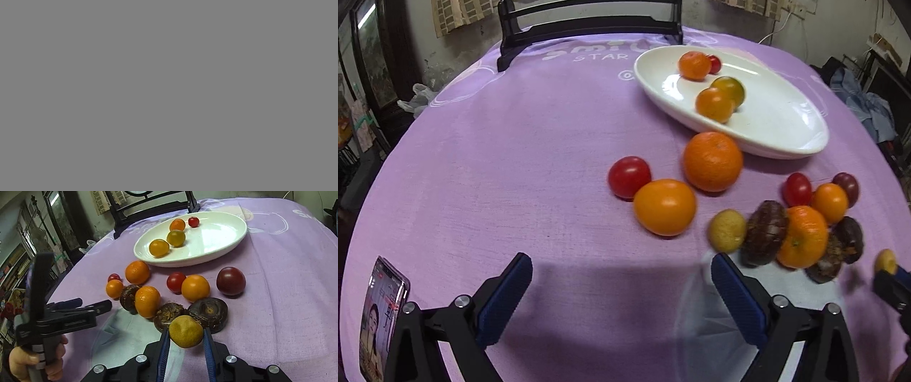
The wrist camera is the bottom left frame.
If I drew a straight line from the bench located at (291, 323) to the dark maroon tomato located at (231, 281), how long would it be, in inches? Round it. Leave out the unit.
4

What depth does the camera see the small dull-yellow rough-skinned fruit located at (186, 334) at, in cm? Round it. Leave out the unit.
11

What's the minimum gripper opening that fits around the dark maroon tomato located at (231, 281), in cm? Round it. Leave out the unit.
4

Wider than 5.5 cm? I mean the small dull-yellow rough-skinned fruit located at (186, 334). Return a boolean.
false

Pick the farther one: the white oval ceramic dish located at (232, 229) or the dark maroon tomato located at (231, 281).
white oval ceramic dish

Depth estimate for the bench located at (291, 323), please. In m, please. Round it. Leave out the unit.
0.13

